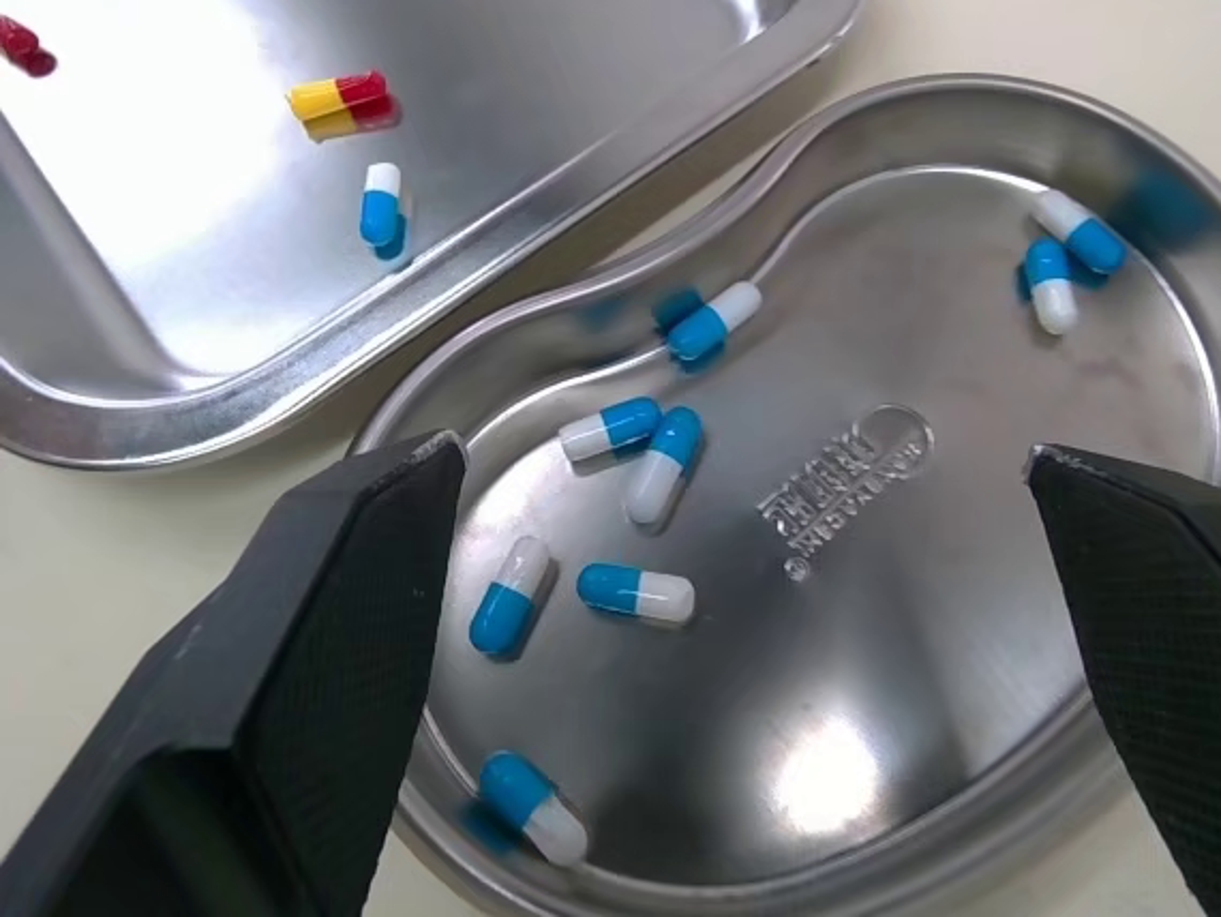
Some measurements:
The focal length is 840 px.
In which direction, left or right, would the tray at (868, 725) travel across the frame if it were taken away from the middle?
right
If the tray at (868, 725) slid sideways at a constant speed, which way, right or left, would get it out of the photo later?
left
